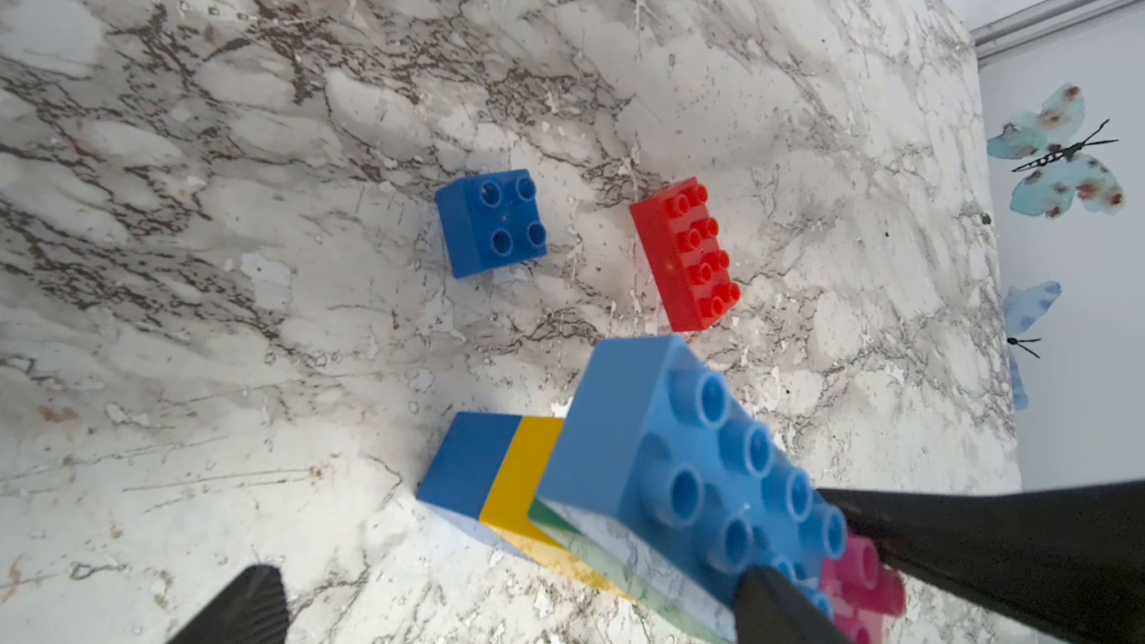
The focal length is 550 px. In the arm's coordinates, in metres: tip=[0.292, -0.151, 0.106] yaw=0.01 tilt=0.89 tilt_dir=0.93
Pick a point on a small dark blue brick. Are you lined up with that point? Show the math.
Small dark blue brick: at (495, 233)
Going straight down, the gripper lands at: (323, 503)
Offset right in the image ~ 0.049 m
Offset up in the image ~ 0.083 m
Image right, in the arm's axes = (cos(yaw), sin(yaw)) = (cos(0.01), sin(0.01)) = (1.000, 0.010)
Image up, in the arm's axes = (-sin(yaw), cos(yaw)) = (-0.010, 1.000)
Move = offset right * image right + offset up * image up = 0.049 * (1.000, 0.010) + 0.083 * (-0.010, 1.000) = (0.048, 0.083) m
Target = tip + move = (0.292, -0.151) + (0.048, 0.083) = (0.340, -0.068) m
Distance to move = sqrt(0.048**2 + 0.083**2) = 0.096 m
Lined up (within 0.02 m)? 0.096 >= 0.02, so no
